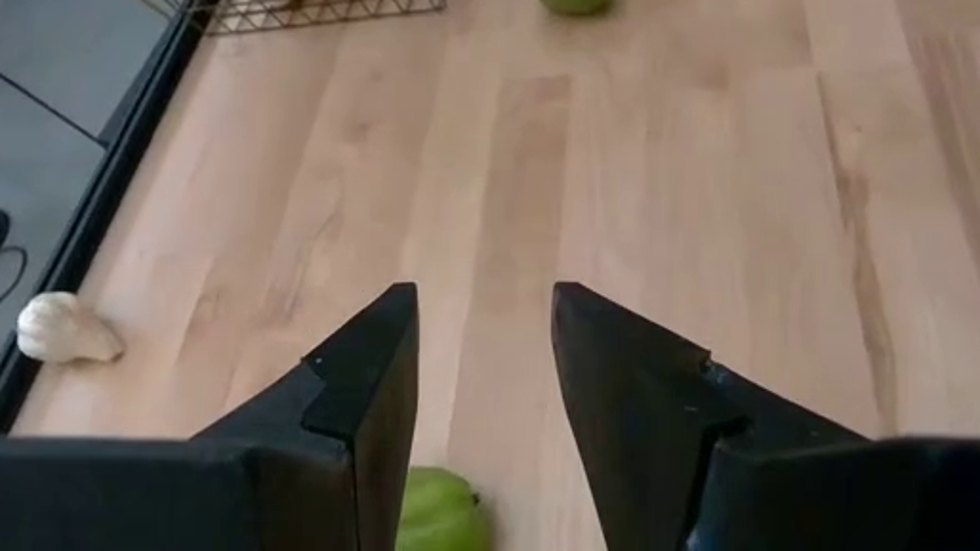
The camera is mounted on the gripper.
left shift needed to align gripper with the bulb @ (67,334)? yep
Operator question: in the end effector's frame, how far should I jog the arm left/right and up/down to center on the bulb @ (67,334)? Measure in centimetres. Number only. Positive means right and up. [-24.2, -15.0]
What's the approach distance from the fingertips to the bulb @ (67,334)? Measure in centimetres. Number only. 24.4
